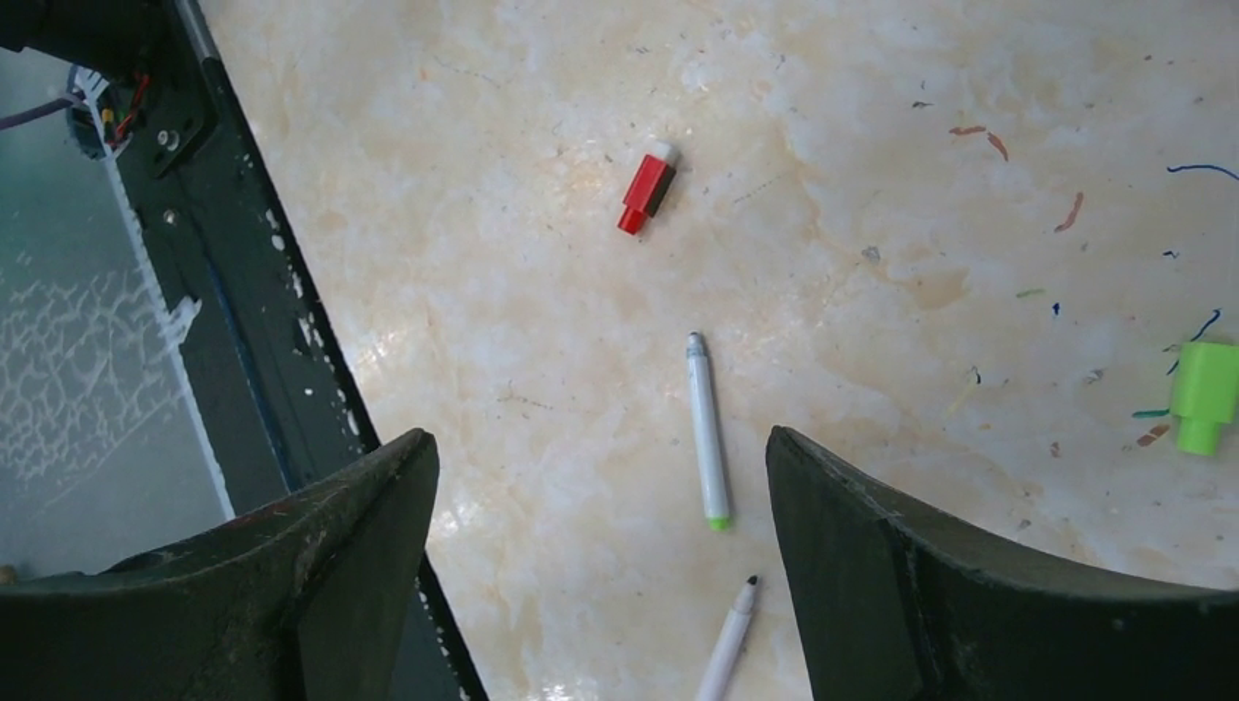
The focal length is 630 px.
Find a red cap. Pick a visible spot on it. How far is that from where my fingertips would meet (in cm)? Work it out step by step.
Where the fingertips would meet: pixel (602, 442), depth ≈ 14.9 cm
Red cap: pixel (645, 189), depth ≈ 26.9 cm
Forward = object depth - fingertip depth = 26.9 - 14.9 = 12.0 cm
Right of the fingertips ≈ 1.5 cm
Down from the fingertips ≈ -9.1 cm
Straight-line distance = √(forward² + right² + down²) = √(12.0² + 1.5² + (-9.1)²) = 15.1 cm
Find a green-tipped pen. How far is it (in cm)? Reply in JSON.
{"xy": [707, 450], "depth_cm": 26.5}
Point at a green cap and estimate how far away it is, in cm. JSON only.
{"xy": [1204, 395], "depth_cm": 19.3}
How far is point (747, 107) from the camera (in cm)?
26.4
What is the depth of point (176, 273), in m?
0.419
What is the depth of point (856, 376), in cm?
24.5
